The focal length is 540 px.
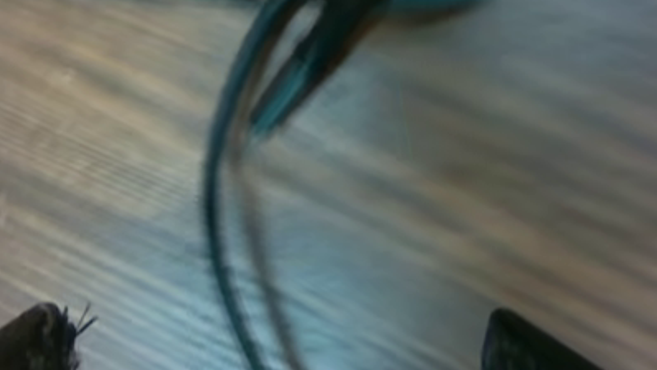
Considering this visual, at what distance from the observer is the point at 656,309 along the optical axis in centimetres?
12.7

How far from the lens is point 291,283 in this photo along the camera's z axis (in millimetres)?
138

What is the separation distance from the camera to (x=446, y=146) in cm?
12.3

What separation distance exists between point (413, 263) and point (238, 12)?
0.238 feet

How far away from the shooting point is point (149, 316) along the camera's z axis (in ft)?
0.480

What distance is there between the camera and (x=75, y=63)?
0.427ft

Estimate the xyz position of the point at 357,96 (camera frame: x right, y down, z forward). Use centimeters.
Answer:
(0.6, -2.0, 12.3)

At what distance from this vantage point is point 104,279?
5.73 inches

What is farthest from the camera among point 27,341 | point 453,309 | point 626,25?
point 453,309

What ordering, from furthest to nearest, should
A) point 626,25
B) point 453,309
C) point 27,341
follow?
point 453,309
point 626,25
point 27,341

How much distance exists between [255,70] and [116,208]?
5.3 centimetres

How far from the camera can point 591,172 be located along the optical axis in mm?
121

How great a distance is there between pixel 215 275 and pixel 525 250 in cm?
7.6

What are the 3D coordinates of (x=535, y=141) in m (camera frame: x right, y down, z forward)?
(0.045, -0.010, 0.121)

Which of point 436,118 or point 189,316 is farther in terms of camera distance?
point 189,316

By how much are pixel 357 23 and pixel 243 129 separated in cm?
3.7

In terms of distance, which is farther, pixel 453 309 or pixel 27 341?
pixel 453 309

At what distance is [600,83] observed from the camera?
0.116 metres

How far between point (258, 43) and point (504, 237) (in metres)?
0.072

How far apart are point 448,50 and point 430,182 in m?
0.030

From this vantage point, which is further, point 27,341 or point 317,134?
point 317,134

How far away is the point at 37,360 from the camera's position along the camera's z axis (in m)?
0.082

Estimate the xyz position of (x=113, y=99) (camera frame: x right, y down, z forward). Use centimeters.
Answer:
(-5.5, -2.2, 13.1)
